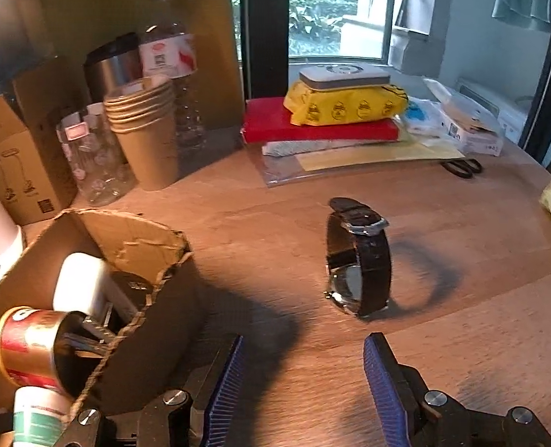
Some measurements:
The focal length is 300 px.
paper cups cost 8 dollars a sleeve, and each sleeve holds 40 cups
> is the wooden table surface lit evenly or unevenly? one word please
unevenly
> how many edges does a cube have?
12 edges
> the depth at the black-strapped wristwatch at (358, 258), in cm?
Around 16.3 centimetres.
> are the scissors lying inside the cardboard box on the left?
no, they're on the table
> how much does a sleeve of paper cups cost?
8 dollars
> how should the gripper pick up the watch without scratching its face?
grip it gently by the strap
